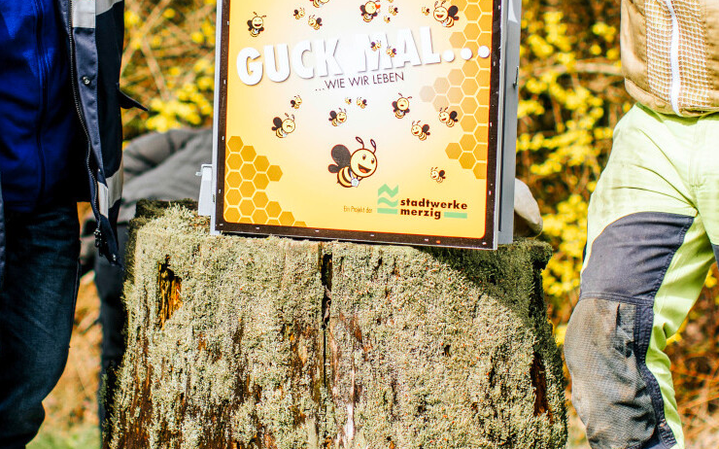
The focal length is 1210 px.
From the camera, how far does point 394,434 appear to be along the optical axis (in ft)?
8.62

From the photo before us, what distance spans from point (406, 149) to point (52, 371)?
106 cm

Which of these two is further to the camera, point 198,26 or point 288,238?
point 198,26

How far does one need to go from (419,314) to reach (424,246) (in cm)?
15

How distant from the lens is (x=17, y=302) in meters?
2.86

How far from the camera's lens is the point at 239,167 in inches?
101

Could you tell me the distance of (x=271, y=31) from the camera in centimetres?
251

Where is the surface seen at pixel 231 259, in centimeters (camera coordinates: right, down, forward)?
(-27, 7, 260)

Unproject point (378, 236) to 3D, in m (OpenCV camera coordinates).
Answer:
(0.04, 0.02, 2.54)

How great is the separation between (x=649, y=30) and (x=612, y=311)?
609 millimetres

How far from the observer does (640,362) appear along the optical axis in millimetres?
2660

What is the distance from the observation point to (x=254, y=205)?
2560 mm

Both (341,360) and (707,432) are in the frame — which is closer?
(341,360)

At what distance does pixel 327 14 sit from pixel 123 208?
1411 mm

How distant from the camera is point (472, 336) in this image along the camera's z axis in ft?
8.63

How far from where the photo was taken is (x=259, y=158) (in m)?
2.54

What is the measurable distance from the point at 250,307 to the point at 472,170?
1.83 ft

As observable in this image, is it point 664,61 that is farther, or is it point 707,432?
point 707,432

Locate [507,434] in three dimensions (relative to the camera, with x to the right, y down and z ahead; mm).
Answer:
(318, 450, 2686)

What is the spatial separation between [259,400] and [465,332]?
463mm

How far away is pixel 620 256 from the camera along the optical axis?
265cm
